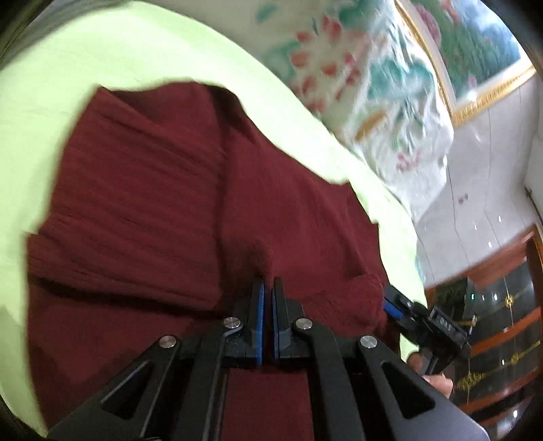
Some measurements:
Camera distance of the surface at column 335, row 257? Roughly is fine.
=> 21 cm
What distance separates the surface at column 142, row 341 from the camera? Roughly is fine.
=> 8 cm
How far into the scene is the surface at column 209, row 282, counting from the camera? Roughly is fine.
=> 12 cm
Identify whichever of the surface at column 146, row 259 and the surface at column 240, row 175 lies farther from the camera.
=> The surface at column 240, row 175
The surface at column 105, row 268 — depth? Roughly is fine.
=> 8 cm
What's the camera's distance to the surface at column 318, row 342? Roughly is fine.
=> 7 cm
